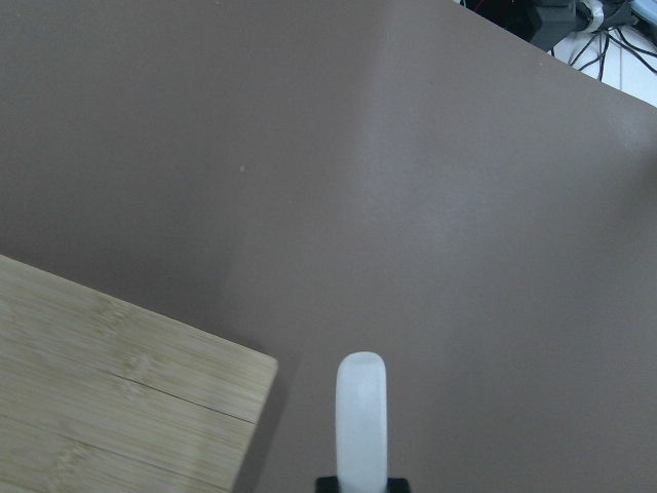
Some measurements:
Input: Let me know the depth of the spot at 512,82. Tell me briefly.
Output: Depth: 15.9 in.
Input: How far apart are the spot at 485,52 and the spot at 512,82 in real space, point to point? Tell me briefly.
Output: It's about 1.4 in.
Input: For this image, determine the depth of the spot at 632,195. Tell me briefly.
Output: Approximately 16.0 in.
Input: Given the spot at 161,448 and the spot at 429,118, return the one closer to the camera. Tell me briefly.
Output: Closer: the spot at 161,448
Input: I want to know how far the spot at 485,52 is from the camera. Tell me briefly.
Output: The depth is 16.0 in.
